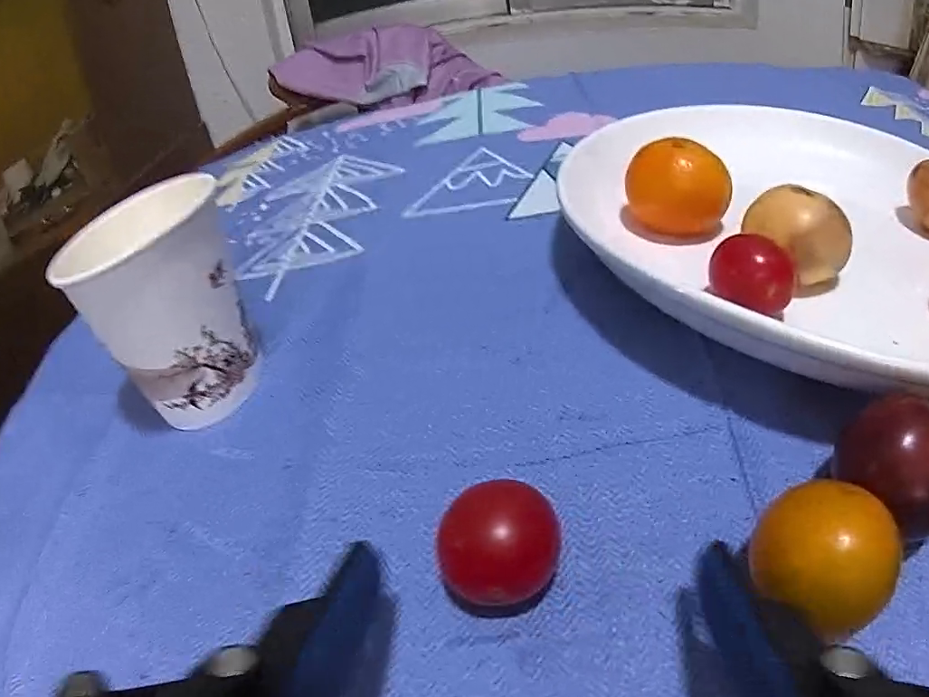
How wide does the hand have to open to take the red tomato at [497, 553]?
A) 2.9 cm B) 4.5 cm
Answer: A
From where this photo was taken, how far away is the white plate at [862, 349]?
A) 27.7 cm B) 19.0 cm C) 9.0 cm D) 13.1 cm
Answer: D
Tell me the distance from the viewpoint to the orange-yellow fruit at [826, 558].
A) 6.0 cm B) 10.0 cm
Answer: B
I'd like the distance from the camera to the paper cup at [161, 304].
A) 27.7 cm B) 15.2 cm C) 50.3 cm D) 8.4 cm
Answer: B
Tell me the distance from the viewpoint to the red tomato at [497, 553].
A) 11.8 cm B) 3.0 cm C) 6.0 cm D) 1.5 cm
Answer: A
